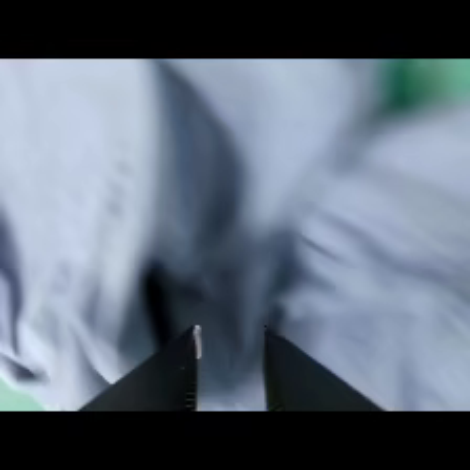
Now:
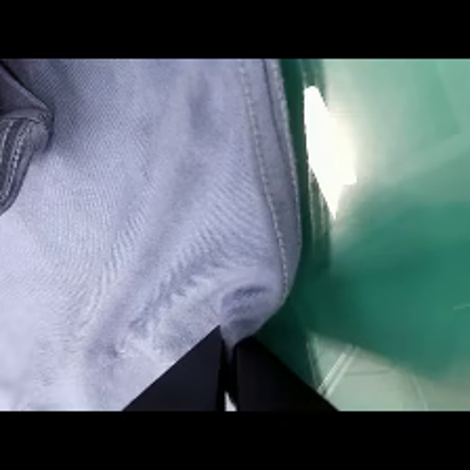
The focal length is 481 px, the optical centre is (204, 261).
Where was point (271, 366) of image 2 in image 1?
on the gripper
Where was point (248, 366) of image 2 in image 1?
on the gripper
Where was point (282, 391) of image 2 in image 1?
on the gripper
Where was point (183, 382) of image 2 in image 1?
on the gripper
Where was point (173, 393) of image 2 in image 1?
on the gripper
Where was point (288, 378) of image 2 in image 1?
on the gripper
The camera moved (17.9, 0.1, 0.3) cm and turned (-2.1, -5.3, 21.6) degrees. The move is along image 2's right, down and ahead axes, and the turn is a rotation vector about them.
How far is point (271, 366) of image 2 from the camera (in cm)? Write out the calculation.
In image 1: it moves with the camera, so can't triangulate
Depth by eye ~ 15.4 cm
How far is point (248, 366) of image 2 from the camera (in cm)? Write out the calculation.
In image 1: it moves with the camera, so can't triangulate
Depth by eye ~ 15.5 cm
